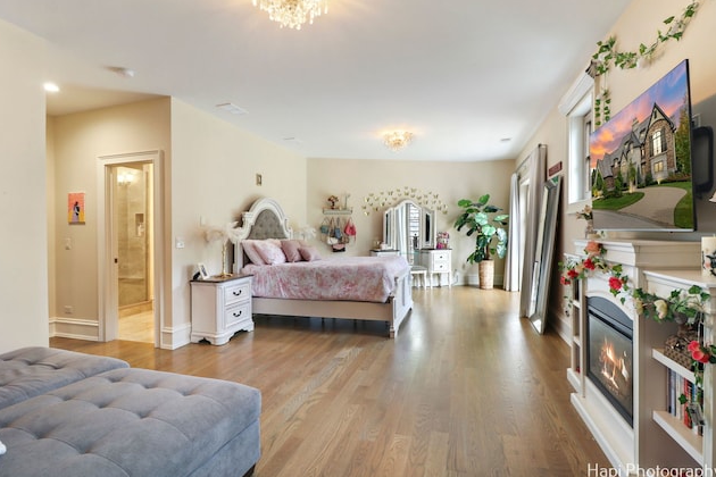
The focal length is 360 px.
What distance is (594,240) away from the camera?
207 cm

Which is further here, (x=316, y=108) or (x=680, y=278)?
(x=316, y=108)

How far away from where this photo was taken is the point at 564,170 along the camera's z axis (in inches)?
148

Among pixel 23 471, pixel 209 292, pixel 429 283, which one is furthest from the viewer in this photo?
pixel 429 283

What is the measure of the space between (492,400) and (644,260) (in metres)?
1.42

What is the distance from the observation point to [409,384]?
2748 millimetres

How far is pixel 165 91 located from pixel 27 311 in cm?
233

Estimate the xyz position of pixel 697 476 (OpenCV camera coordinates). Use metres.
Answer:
(1.37, 0.96, 1.44)

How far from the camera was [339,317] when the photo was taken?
14.0 ft

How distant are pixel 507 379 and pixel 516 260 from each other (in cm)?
456

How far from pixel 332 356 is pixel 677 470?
251 centimetres

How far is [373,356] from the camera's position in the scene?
341 centimetres

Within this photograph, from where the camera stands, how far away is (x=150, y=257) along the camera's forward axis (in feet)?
20.6

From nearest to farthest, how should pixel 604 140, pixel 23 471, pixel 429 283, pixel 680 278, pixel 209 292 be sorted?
pixel 23 471 → pixel 680 278 → pixel 604 140 → pixel 209 292 → pixel 429 283

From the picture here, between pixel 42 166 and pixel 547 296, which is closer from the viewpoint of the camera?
pixel 42 166

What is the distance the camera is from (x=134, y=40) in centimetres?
264

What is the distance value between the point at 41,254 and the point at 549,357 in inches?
168

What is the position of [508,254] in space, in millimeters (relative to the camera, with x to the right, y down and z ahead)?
(2986, 327, 7047)

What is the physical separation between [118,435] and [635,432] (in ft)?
6.90

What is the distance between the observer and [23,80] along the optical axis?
2483 millimetres

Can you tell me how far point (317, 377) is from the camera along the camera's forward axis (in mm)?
2906

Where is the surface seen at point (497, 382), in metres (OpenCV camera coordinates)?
(1.09, 1.12, 2.77)

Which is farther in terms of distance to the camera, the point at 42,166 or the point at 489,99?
the point at 489,99
